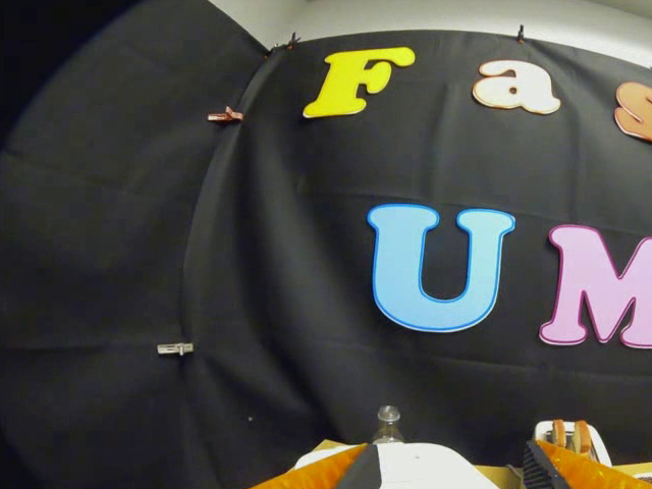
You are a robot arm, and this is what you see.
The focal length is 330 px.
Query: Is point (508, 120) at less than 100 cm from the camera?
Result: Yes.
